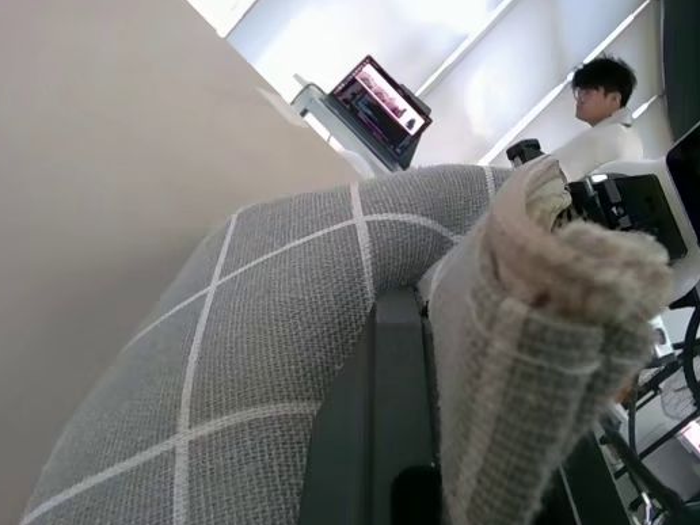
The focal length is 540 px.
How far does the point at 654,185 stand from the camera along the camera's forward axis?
216mm

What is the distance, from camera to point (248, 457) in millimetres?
81

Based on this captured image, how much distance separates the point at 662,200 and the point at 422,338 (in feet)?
0.619

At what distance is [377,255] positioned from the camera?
0.111 meters

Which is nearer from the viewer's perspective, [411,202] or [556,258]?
[556,258]

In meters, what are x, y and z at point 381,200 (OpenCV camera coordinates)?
(0.007, -0.014, 0.123)

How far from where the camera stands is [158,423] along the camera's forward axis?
92 millimetres

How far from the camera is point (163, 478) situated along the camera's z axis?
3.26 inches

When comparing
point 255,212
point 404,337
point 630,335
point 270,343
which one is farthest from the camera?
point 255,212

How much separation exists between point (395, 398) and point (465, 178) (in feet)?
0.250

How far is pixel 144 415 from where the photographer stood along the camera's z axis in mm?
96

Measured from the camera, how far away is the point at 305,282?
10.8 centimetres

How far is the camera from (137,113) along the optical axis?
0.317 m

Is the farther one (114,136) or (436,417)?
(114,136)

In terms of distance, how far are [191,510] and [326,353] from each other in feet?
0.107

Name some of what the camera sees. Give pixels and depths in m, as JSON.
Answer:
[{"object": "cloth", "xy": [282, 381], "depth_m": 0.089}, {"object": "laptop", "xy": [379, 102], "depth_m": 1.466}]

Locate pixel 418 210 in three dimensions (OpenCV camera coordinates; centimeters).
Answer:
(1.5, -1.2, 11.9)

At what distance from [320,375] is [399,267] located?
0.096ft
